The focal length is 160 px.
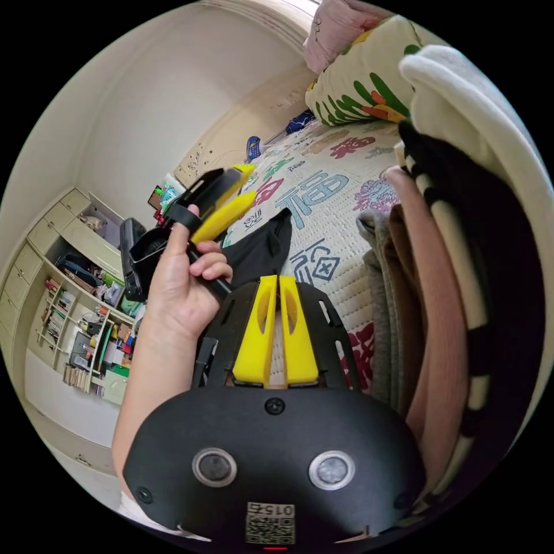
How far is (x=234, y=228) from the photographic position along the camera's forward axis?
0.565 meters

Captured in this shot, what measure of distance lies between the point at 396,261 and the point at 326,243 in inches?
5.66

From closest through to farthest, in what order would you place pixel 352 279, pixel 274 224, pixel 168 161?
1. pixel 352 279
2. pixel 274 224
3. pixel 168 161

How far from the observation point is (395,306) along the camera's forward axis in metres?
0.109

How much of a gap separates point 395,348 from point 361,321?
0.060 m

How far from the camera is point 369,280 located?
171 millimetres

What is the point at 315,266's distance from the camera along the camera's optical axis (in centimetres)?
23.9

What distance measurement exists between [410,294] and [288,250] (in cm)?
22.3

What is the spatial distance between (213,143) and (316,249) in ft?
8.315

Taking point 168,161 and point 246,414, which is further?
point 168,161

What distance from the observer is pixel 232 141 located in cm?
165.6

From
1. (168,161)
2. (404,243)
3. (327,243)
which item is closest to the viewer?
(404,243)

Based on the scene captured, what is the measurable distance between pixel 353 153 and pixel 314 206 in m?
0.248

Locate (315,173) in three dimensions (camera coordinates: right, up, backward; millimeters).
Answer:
(108, 319, -404)

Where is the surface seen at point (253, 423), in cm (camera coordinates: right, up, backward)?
(-0.8, -4.4, -4.0)

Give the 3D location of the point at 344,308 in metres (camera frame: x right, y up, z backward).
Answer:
(0.078, -0.028, -0.182)

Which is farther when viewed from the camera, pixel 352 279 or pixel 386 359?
pixel 352 279

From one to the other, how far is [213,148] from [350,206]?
8.195ft

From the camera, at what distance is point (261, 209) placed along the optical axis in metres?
0.493

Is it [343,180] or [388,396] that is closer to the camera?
[388,396]

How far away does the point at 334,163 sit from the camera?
0.376 m

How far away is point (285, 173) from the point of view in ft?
1.856

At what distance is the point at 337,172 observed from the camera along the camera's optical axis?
1.104 ft
